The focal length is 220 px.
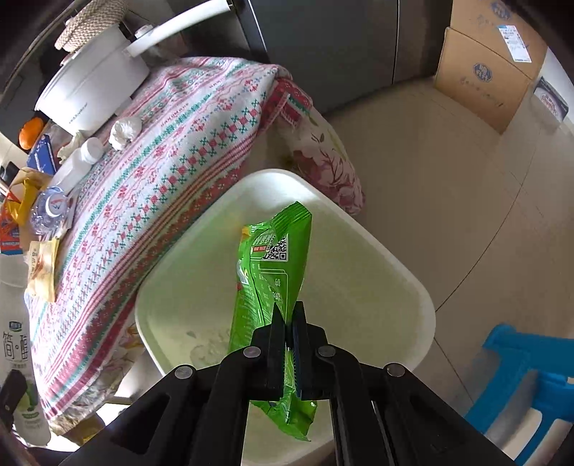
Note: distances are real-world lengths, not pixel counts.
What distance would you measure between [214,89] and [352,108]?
49.2 centimetres

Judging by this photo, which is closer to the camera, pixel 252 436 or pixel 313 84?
pixel 252 436

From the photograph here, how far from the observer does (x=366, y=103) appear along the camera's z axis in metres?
0.52

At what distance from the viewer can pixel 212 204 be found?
19.5cm

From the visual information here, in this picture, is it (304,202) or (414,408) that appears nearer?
(414,408)

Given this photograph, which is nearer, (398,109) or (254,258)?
(254,258)

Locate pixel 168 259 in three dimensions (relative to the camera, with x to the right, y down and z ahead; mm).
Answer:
(-115, 7, 190)

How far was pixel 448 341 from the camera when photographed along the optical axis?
1.096 feet

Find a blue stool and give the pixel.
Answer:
[521,375]

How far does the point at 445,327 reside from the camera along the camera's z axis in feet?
1.13

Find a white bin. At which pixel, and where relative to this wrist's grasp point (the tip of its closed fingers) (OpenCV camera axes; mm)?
[394,279], offset (80, -15, 26)

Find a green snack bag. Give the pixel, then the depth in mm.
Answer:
[273, 272], 112 mm

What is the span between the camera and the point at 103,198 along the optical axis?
7.14 inches

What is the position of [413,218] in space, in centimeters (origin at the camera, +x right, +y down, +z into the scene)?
(26.8, -7.2, 41.5)

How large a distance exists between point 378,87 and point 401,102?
101 millimetres

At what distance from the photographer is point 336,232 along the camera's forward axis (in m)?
0.18

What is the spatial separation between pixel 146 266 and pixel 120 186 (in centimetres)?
9.3

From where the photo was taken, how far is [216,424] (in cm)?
4.3

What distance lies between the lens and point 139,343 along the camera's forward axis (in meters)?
0.21

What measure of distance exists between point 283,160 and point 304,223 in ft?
0.59
